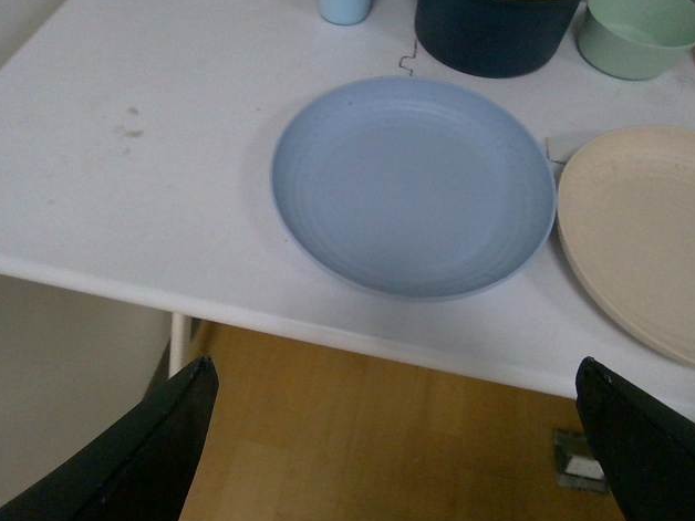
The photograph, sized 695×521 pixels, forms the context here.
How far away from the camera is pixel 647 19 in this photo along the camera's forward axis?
1.582 ft

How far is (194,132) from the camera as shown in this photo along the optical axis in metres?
0.401

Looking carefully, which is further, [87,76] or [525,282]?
[87,76]

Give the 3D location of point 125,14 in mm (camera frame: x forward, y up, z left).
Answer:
(496, 276, 250)

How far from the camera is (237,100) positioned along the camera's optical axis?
425 millimetres

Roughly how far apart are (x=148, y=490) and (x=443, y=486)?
970 mm

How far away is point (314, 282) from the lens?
1.061ft

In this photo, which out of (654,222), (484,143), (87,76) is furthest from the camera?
(87,76)

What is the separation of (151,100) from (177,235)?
16.9 centimetres

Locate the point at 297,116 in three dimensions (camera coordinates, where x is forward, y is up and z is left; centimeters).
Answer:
(36.9, 12.0, 4.2)

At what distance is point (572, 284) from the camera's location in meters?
0.330

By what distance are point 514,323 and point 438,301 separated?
0.055 meters

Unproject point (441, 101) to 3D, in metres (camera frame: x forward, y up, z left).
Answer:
(0.418, 0.150, -0.088)

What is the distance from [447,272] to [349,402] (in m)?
0.701

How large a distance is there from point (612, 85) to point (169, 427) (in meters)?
0.529

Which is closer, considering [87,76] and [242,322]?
[242,322]

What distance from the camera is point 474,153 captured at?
1.303 feet

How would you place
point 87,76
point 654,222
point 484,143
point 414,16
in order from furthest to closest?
point 414,16
point 87,76
point 484,143
point 654,222

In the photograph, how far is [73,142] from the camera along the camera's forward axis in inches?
15.37

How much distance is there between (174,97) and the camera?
0.426 meters

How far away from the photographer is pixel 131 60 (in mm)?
455

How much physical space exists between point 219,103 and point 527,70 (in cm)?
31.2

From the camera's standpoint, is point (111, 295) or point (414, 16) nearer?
point (111, 295)
